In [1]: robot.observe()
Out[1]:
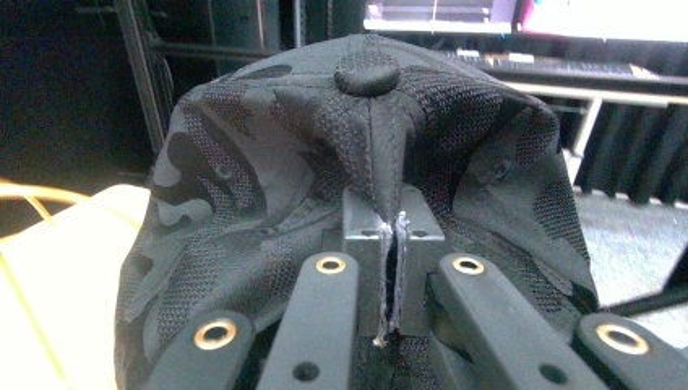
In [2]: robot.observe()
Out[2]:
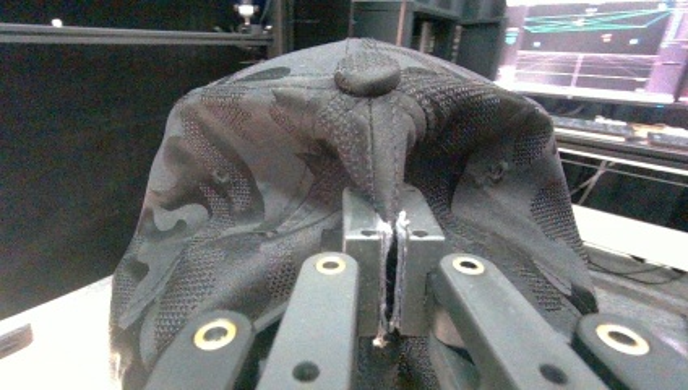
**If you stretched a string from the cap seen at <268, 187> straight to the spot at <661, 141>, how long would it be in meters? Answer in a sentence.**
Going straight from the cap seen at <268, 187> to the spot at <661, 141> covers 1.32 m.

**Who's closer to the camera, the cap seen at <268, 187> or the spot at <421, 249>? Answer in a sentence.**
Of the two, the cap seen at <268, 187> and the spot at <421, 249>, the one nearest the camera is the spot at <421, 249>.

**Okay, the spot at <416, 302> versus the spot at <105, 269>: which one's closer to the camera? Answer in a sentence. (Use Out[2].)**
Comparing the spot at <416, 302> and the spot at <105, 269>, the smaller distance from the camera belongs to the spot at <416, 302>.

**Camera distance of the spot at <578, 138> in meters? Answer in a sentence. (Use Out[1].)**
Looking through the camera, the spot at <578, 138> is about 1.48 m away.

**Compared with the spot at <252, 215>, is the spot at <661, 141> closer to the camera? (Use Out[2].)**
No

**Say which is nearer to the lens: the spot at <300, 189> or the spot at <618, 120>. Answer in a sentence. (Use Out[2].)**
Of the spot at <300, 189> and the spot at <618, 120>, the shallower in depth is the spot at <300, 189>.

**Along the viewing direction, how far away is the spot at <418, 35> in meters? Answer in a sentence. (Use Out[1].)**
Relative to the camera, the spot at <418, 35> sits at a depth of 1.47 m.

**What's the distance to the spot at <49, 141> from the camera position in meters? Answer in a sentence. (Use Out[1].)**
The photo places the spot at <49, 141> at a depth of 1.28 m.

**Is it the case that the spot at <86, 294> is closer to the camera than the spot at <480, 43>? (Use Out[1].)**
Yes

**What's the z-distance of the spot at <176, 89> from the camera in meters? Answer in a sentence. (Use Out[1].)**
Along the camera's viewing axis, the spot at <176, 89> is 1.51 m out.

